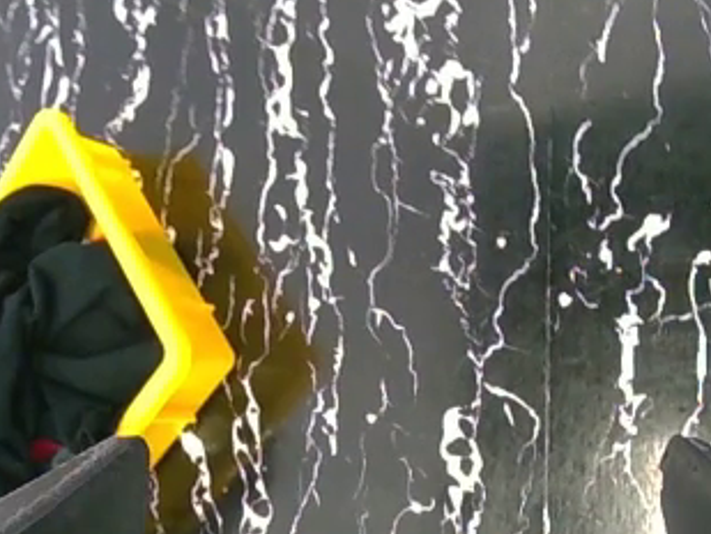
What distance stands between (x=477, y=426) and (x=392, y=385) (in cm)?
6.1

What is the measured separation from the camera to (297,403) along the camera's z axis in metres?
0.549

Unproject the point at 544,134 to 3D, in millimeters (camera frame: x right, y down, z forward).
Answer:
(96, -67, 461)

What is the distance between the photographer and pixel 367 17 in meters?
0.553

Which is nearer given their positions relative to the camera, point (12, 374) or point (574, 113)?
point (574, 113)

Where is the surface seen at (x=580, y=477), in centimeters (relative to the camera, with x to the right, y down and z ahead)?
(10.9, 10.1, 42.1)

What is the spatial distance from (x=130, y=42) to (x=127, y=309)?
0.230 meters

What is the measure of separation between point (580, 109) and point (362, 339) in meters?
0.177

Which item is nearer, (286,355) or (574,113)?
(574,113)

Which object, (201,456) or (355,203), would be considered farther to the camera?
(201,456)

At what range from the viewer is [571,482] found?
16.69 inches

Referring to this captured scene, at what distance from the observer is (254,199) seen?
1.960ft

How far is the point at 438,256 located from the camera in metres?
0.495

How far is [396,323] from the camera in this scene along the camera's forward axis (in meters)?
0.507

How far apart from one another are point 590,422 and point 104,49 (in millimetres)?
500

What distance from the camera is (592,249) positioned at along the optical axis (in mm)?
435

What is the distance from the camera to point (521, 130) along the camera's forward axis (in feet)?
1.545

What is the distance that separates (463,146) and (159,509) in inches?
12.93

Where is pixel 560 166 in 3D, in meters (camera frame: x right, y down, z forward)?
(0.103, -0.050, 0.452)

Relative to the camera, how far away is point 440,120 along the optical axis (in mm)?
506

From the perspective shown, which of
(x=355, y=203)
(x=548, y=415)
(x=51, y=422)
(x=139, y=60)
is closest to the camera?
(x=548, y=415)

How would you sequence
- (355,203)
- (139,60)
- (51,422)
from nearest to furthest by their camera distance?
(355,203) → (51,422) → (139,60)
